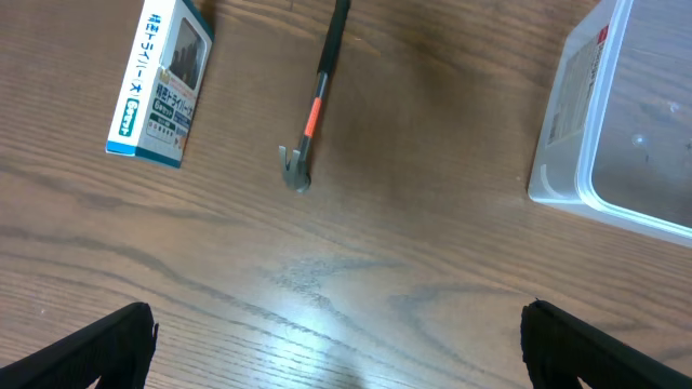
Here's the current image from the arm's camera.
- Please report how much more distance separates the camera from the spot at (649, 116) than from the spot at (580, 115).
[A] 80mm
[B] 145mm
[C] 263mm
- [A]
- depth of the spot at (652, 313)
[A] 527mm
[B] 301mm
- [B]
- the depth at the spot at (244, 72)?
[A] 700mm
[B] 1513mm
[C] 324mm
- [C]
